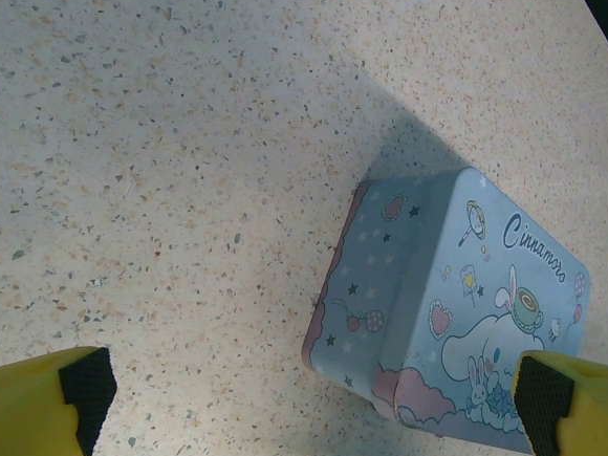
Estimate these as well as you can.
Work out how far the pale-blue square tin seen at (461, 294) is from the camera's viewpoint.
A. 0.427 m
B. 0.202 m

B. 0.202 m

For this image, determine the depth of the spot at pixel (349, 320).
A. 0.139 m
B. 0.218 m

B. 0.218 m

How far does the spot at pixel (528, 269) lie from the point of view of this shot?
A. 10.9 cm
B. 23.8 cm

B. 23.8 cm

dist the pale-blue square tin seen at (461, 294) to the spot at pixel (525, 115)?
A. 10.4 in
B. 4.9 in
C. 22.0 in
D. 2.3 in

A. 10.4 in

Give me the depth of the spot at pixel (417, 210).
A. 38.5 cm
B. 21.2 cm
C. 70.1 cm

B. 21.2 cm

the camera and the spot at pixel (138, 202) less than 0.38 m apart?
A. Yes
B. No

A. Yes

